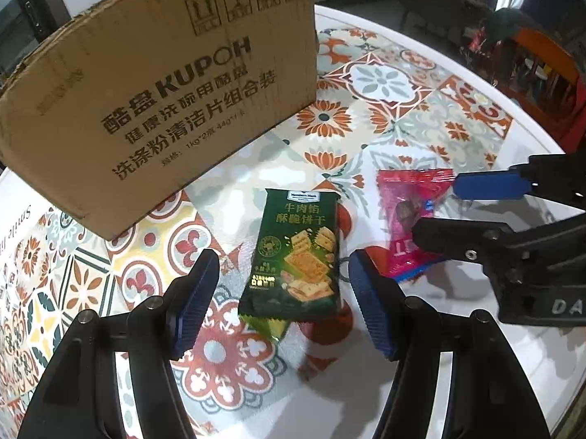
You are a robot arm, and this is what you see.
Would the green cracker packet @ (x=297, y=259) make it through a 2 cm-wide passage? no
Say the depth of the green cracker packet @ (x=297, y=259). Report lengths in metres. The depth is 0.137 m.
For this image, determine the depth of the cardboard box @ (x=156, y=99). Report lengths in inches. The cardboard box @ (x=156, y=99) sits about 5.1 in away.
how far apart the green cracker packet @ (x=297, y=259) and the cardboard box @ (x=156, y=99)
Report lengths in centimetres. I get 12.4 cm.
